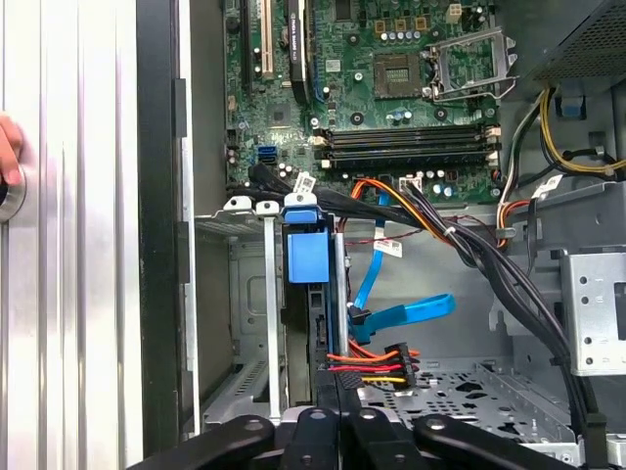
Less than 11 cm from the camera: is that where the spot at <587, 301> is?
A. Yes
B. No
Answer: B
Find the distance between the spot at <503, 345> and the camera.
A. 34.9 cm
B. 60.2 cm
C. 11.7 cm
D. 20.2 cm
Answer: A
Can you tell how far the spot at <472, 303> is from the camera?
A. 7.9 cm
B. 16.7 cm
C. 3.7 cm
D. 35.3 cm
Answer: D
